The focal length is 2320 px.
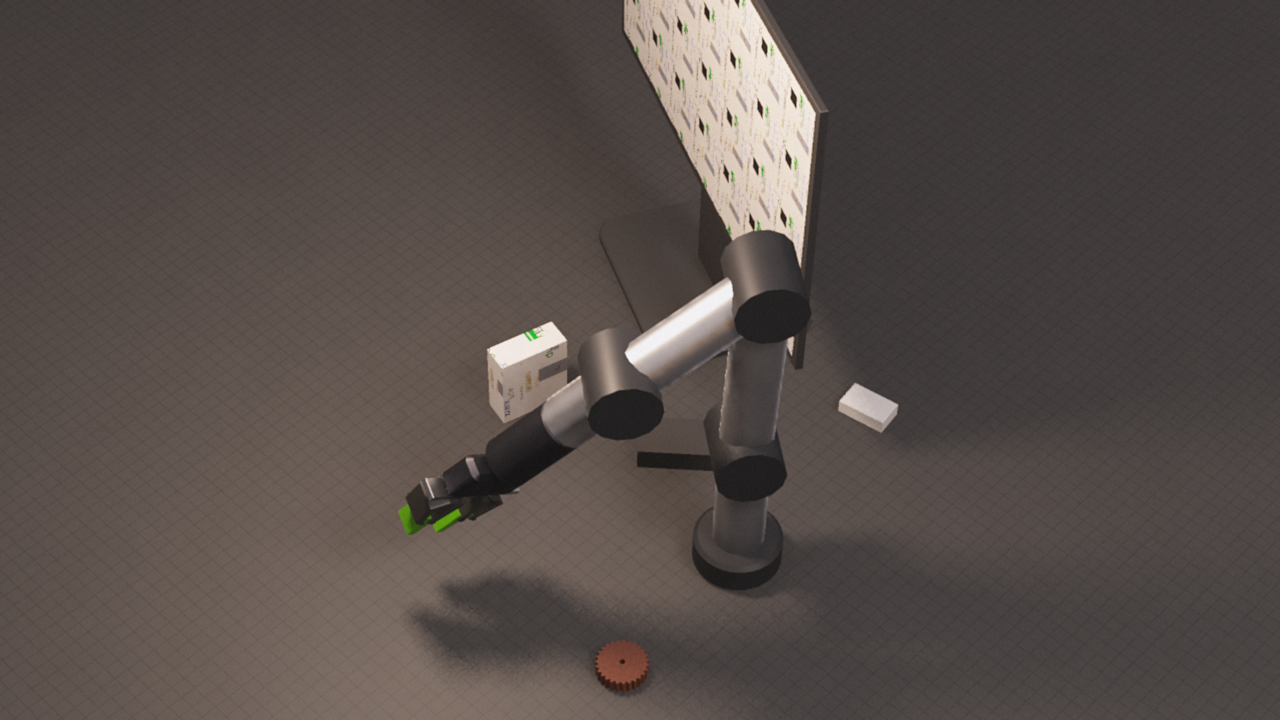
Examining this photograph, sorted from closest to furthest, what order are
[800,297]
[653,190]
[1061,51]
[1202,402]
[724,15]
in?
[800,297]
[724,15]
[1202,402]
[653,190]
[1061,51]

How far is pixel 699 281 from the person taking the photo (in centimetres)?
243.5

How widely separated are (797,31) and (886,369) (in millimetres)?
542

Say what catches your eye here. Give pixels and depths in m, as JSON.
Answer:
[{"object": "block", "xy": [868, 407], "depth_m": 2.309}, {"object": "gear", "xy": [622, 666], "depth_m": 2.097}]

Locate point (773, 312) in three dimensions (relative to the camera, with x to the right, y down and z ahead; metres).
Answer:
(0.110, -0.039, 1.905)

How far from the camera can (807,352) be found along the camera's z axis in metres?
2.382

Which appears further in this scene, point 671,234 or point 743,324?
point 671,234

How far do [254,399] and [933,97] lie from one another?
864 mm

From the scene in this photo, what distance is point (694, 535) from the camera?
217.7cm

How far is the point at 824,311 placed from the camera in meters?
2.422

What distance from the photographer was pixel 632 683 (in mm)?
2090

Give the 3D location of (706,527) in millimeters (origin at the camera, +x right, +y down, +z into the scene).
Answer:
(63, 158, 2180)

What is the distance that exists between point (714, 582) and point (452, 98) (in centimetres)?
74.6

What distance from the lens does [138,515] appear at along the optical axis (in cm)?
222.3

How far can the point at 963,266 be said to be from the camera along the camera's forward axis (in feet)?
8.105

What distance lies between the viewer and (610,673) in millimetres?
2091

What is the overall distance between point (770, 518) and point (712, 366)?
0.766 feet

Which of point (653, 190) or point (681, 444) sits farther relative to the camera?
point (653, 190)
